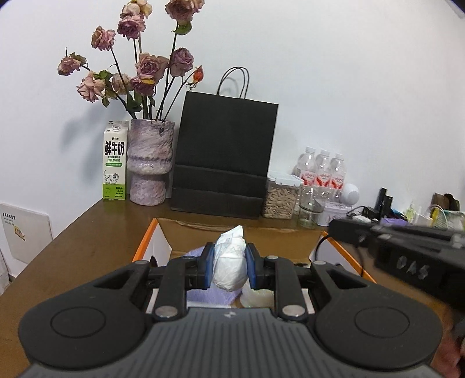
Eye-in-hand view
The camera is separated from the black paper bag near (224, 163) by 58 cm.
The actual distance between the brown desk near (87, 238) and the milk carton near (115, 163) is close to 27 cm.
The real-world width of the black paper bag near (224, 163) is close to 26 cm.
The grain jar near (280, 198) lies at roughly 63 cm from the camera.
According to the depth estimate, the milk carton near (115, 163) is 57 cm from the camera.
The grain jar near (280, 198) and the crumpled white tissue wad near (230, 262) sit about 53 cm from each other.
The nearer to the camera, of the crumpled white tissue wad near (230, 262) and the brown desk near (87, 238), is the crumpled white tissue wad.
